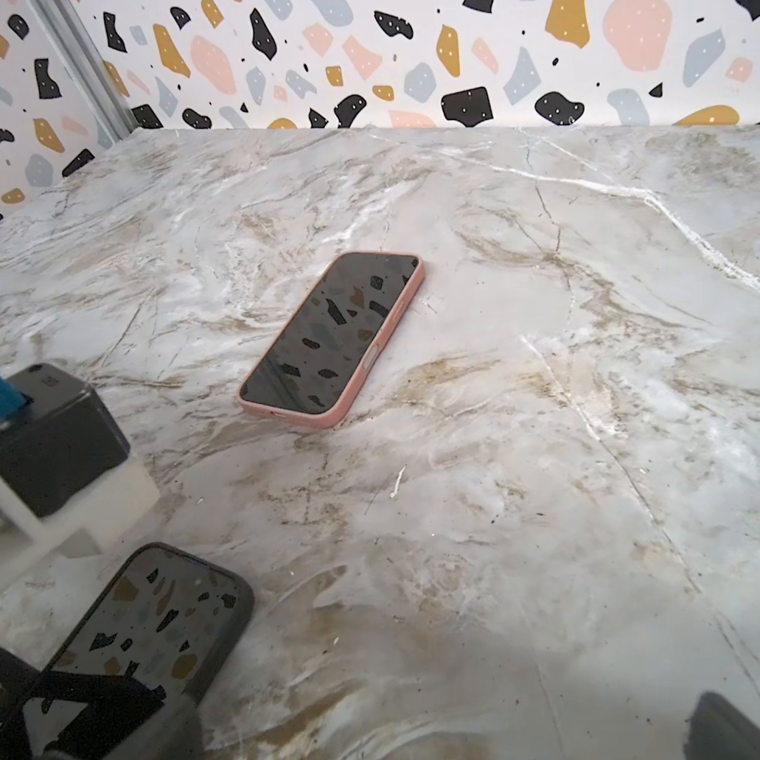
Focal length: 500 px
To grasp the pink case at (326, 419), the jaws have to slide left.
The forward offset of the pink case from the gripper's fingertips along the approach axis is 19.5 centimetres.
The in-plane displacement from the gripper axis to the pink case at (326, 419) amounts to 6.6 centimetres left and 3.0 centimetres down.
